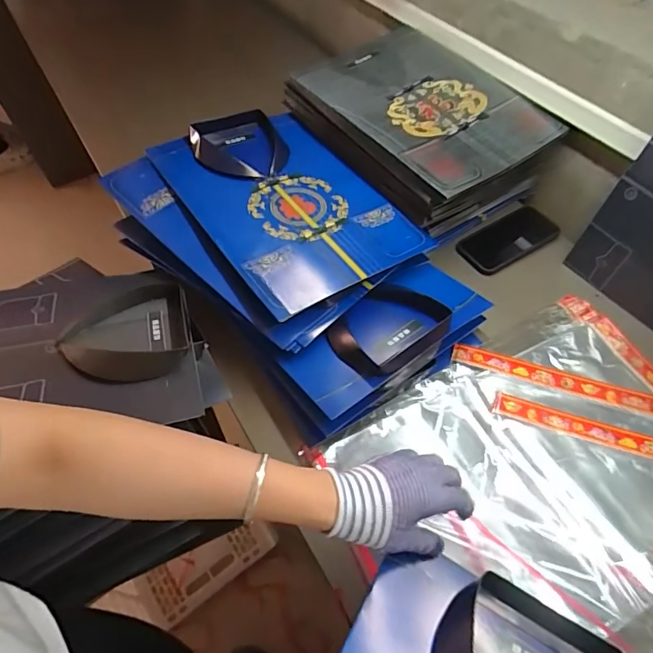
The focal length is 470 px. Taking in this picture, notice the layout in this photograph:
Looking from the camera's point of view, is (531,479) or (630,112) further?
(630,112)

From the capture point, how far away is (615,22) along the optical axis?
68.3 centimetres

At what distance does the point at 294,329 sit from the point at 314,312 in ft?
0.119

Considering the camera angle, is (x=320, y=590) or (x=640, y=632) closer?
(x=640, y=632)

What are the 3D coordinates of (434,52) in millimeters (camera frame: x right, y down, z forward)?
(196, -497, 851)

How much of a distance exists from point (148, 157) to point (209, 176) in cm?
11.2

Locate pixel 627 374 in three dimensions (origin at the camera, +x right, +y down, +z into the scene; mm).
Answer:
(415, 66, 647)

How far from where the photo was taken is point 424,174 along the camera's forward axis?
0.686 metres

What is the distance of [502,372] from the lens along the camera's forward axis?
0.648 metres

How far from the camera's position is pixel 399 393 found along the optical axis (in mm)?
639

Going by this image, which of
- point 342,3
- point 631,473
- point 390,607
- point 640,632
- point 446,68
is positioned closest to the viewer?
point 390,607

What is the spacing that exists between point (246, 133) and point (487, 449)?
0.645 m

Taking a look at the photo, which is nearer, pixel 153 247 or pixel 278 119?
pixel 153 247

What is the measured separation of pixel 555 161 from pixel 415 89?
0.267 m

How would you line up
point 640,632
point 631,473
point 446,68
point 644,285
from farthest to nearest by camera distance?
point 446,68 > point 644,285 > point 631,473 > point 640,632

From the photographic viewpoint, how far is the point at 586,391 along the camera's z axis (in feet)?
2.069

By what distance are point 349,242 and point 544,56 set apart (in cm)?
44.5

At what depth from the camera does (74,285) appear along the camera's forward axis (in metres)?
0.679

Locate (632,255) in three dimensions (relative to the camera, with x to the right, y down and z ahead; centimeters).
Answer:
(43.7, -10.1, 67.0)

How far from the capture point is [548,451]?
590 mm

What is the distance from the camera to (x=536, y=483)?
55.7cm

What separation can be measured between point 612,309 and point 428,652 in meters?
0.562

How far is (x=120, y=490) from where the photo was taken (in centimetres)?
34.4
